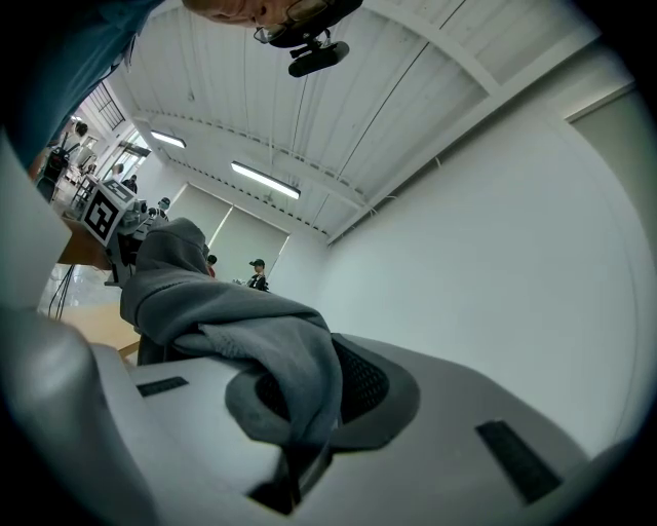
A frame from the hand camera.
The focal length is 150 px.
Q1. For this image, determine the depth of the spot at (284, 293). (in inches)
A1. around 131.7 in

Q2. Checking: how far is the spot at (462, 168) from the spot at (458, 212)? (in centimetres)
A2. around 42.8 cm

